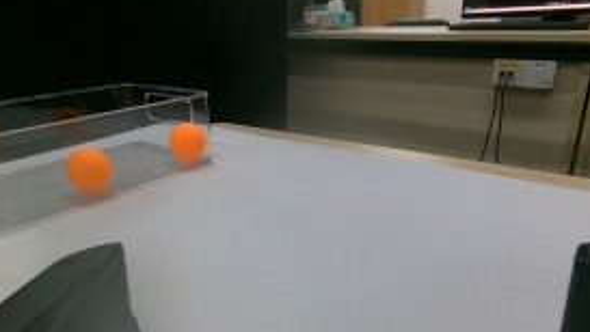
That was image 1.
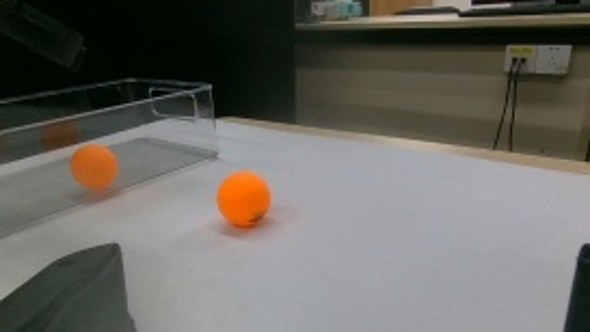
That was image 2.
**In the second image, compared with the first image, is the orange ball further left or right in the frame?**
Right.

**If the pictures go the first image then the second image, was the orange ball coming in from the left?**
Yes.

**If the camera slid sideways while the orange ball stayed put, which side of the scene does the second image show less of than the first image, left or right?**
Right.

